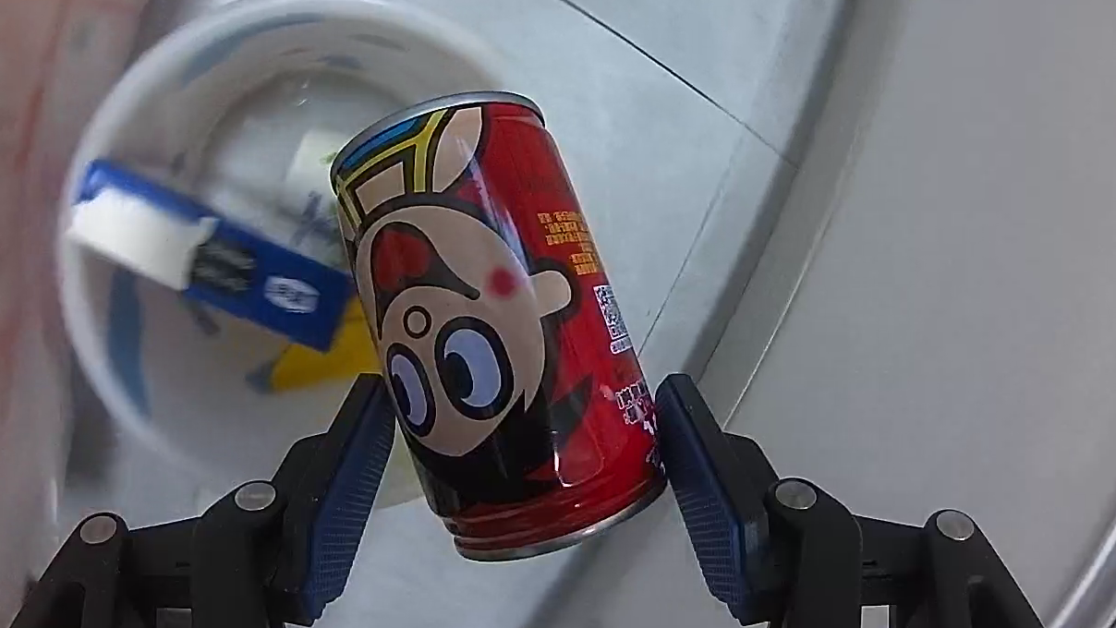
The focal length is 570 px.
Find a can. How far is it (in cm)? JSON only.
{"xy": [525, 409], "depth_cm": 9.4}
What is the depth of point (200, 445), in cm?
17.2
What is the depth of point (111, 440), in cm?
31.9
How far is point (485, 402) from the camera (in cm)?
9.5
